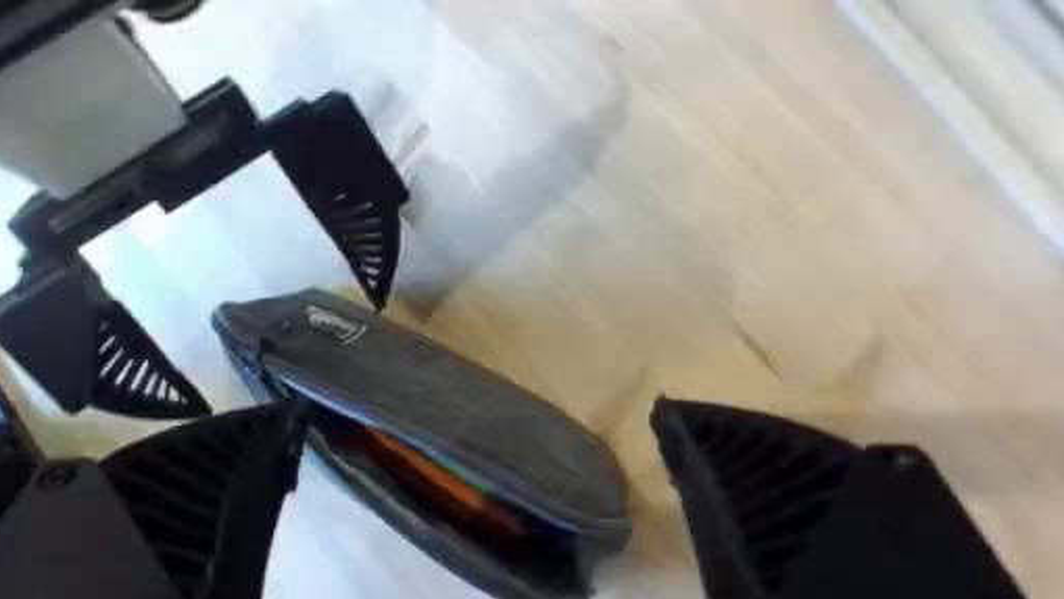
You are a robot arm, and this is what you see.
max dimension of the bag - 0.235 meters
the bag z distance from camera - 0.349 meters
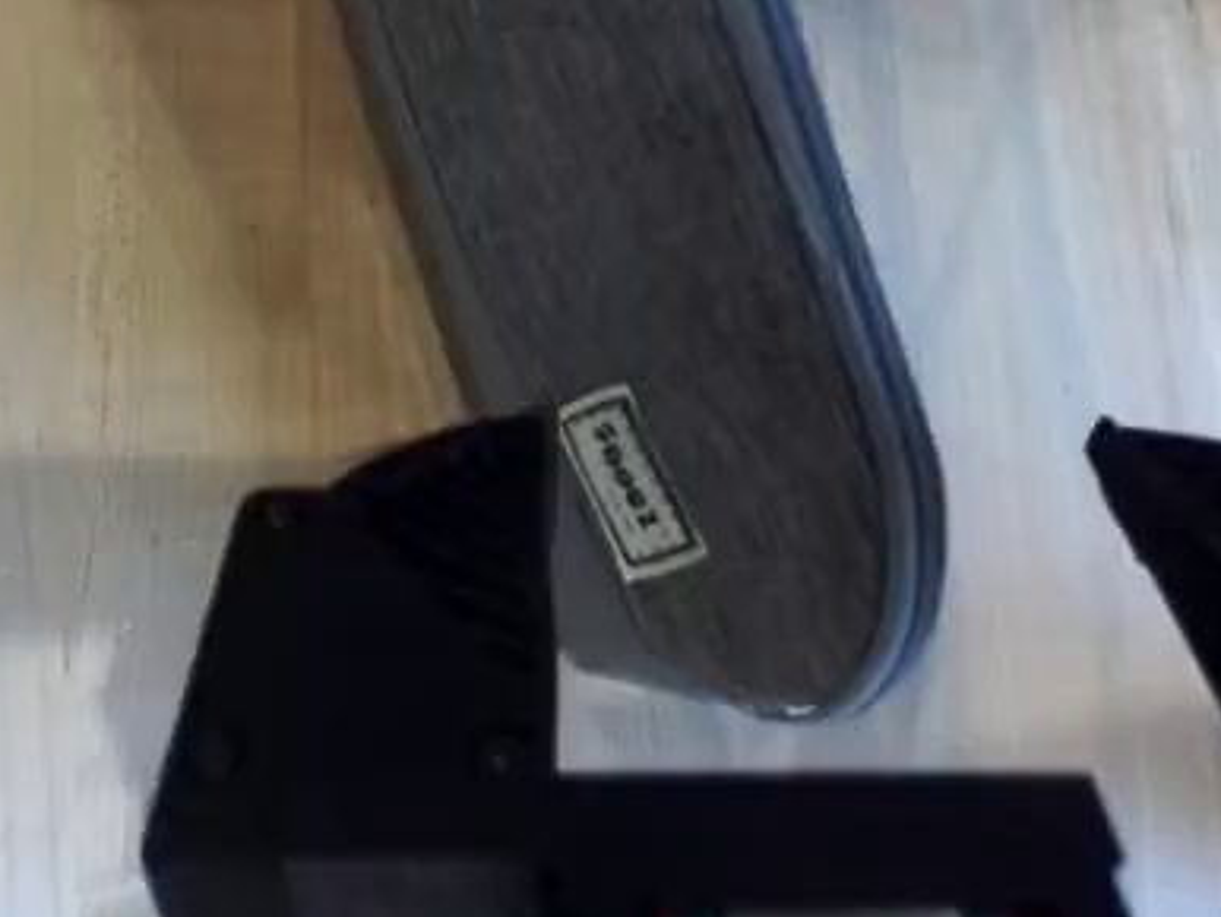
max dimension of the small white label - 0.038 meters
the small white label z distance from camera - 0.221 meters
